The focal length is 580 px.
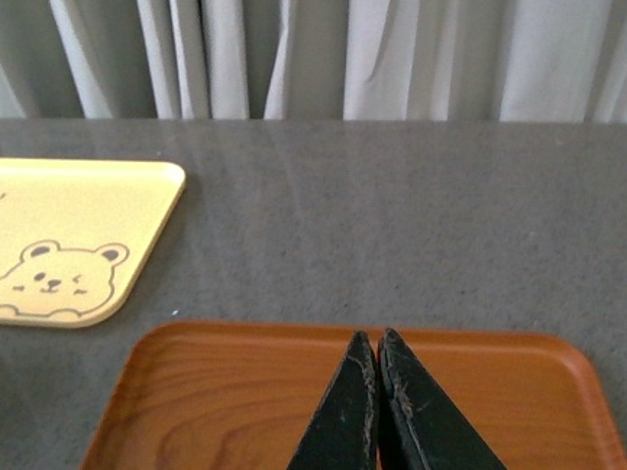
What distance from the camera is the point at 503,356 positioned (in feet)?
1.268

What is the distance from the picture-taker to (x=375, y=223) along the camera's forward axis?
1.705ft

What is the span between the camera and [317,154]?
0.627 meters

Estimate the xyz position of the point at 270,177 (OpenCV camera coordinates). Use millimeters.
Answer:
(-44, -59, 590)

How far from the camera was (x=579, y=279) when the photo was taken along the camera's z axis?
17.76 inches

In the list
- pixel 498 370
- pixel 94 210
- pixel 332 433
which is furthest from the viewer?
pixel 94 210

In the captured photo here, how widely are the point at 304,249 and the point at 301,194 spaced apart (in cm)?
8.7

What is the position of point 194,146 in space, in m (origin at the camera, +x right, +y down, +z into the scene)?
(-0.132, -0.099, 0.647)

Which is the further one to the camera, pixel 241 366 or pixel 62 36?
pixel 62 36

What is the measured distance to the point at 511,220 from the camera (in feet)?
1.696

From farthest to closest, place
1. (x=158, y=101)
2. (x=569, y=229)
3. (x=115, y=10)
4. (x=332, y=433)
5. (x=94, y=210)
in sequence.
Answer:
(x=158, y=101) → (x=115, y=10) → (x=94, y=210) → (x=569, y=229) → (x=332, y=433)

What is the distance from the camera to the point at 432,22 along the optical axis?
59.6 cm

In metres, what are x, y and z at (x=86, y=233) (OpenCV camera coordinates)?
(-0.202, -0.001, 0.518)

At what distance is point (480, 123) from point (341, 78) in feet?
0.566

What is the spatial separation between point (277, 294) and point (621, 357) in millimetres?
248

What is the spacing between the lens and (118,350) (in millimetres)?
411

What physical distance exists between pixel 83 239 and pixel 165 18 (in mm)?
273

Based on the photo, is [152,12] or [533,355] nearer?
[533,355]

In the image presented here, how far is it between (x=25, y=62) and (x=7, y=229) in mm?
282

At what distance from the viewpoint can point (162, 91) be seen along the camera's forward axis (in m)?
0.685

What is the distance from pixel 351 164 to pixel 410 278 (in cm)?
18.8

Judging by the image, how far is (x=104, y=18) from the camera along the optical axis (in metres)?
0.662

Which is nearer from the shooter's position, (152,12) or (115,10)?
(152,12)
